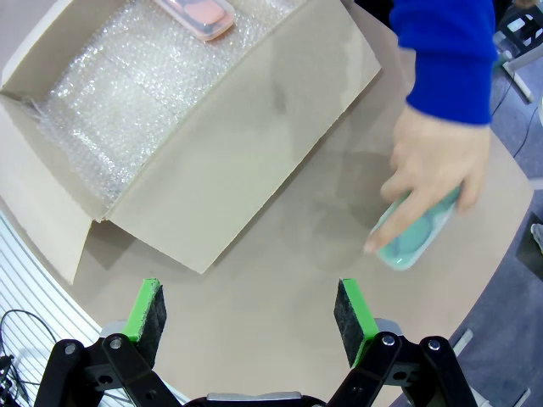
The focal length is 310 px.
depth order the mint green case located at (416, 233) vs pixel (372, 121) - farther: pixel (372, 121)
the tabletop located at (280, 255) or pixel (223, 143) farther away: the tabletop located at (280, 255)
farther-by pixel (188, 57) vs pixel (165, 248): 4.9 centimetres
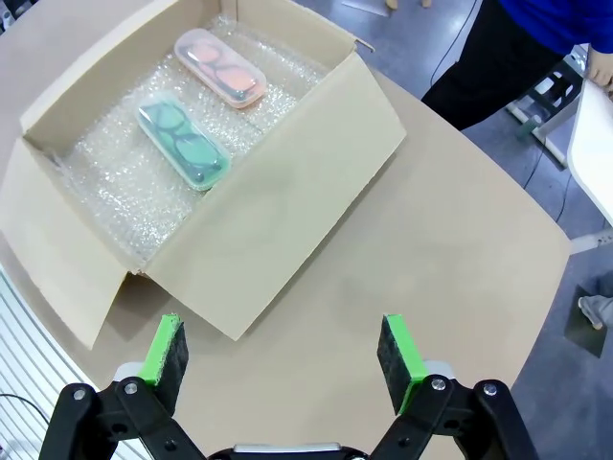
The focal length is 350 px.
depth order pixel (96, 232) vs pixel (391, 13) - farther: pixel (391, 13)
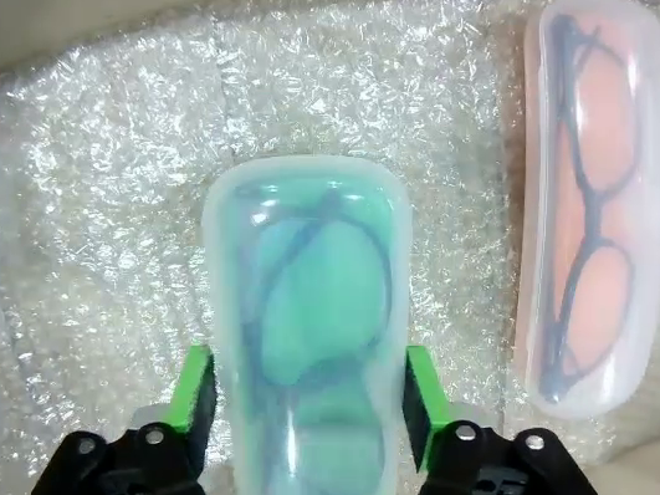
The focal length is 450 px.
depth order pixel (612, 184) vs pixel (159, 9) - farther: pixel (612, 184)
